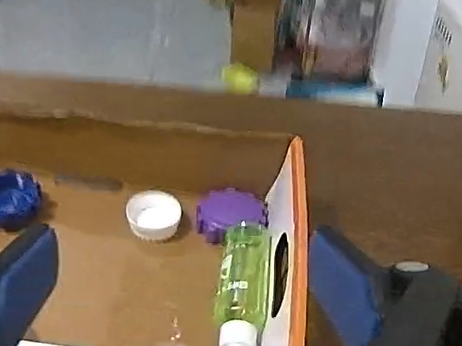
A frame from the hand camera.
Query: Which of the white cap at (154,213) or the green bottle at (244,268) could be slid right, as the camera sees it, without getting any closer to the other?
Result: The green bottle
Query: Picture a shutter sliding up over the image from the bottom. Which gets covered first: the white cap at (154,213) or the green bottle at (244,268)?
Result: The green bottle
Query: Turn the photo upside down with a half-turn. Is the green bottle at (244,268) then to the left or right of the white cap at (154,213)?
Result: Left
